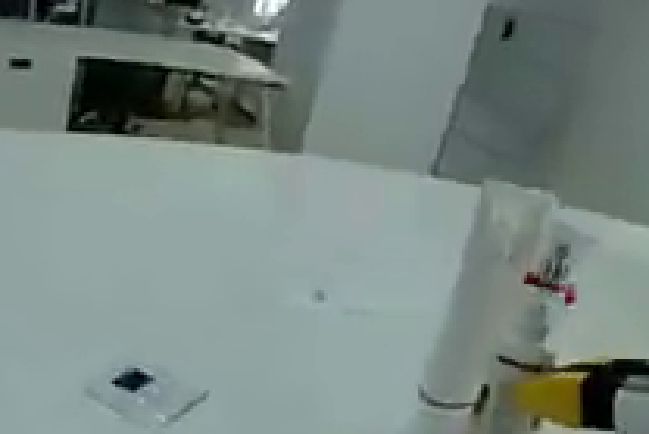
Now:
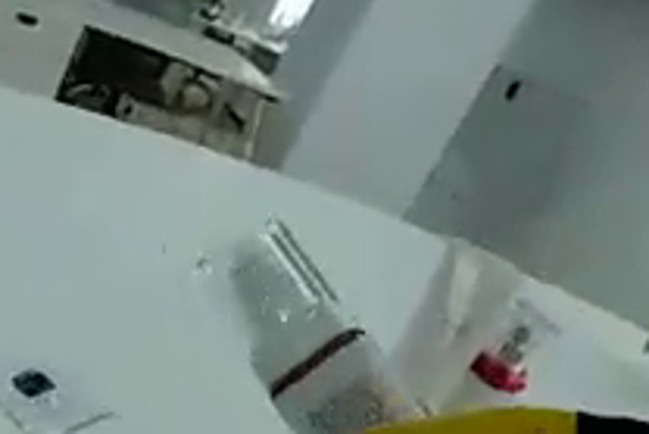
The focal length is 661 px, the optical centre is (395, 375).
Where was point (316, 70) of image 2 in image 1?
[312, 48]
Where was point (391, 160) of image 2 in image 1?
[404, 119]
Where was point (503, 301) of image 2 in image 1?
[541, 226]
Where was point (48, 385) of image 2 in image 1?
[147, 379]
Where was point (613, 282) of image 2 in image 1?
[641, 195]
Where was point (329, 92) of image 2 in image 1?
[329, 66]
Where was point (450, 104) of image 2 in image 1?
[450, 55]
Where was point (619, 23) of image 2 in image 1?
out of view
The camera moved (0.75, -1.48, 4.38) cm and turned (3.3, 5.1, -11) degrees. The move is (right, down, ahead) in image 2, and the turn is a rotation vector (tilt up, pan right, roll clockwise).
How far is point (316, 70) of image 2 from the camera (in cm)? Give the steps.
In image 1: (312, 48)
Lens distortion: too large to triangulate
Depth ≈ 260.5 cm
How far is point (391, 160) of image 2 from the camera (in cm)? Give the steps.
In image 1: (404, 119)
Lens distortion: too large to triangulate
Depth ≈ 285.3 cm
